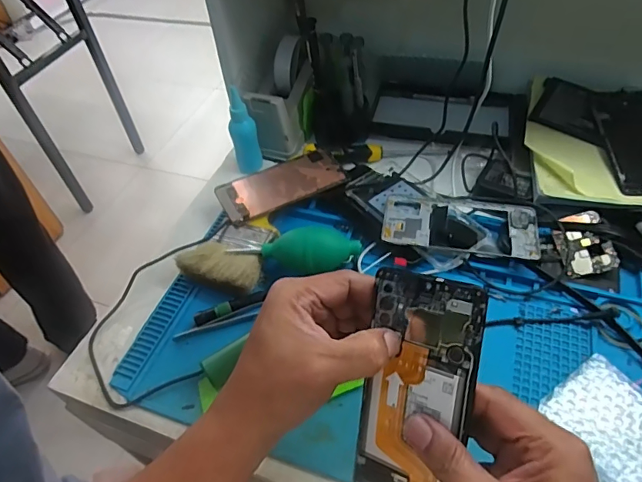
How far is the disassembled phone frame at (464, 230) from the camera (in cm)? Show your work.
Edges: (382, 219), (539, 237)
Actual size ≈ 17.5 cm
Size in the image = √((539 − 382)² + (237 − 219)²) = 158 px
Focal length ≈ 460 px
Distance = focal length × actual size / size in the image = 460 × 17.5 / 158 = 50.9 cm
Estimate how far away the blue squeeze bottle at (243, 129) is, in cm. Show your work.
Edges: (231, 86), (253, 172)
Actual size ≈ 11.8 cm
Size in the image = √((253 − 231)² + (172 − 86)²) = 89 px
Distance = focal length × actual size / size in the image = 460 × 11.8 / 89 = 61.0 cm
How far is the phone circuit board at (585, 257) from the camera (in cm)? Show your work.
Edges: (558, 253), (617, 253)
Actual size ≈ 6.2 cm
Size in the image = 617 − 558 = 59 px
Distance = focal length × actual size / size in the image = 460 × 6.2 / 59 = 48.3 cm
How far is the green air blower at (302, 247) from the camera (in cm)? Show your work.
Edges: (229, 252), (343, 232)
Actual size ≈ 12.3 cm
Size in the image = √((343 − 229)² + (252 − 232)²) = 116 px
Distance = focal length × actual size / size in the image = 460 × 12.3 / 116 = 48.8 cm
